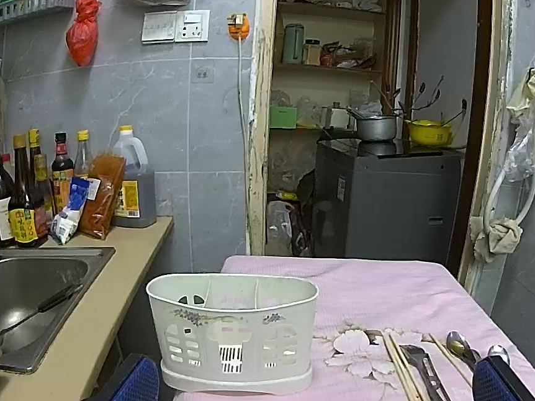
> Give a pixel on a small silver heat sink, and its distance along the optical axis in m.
I don't see the small silver heat sink anywhere in the frame.
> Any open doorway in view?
Yes.
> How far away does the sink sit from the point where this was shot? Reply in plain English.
Around 0.652m.
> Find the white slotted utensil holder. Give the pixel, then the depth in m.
(233, 332), 0.378m
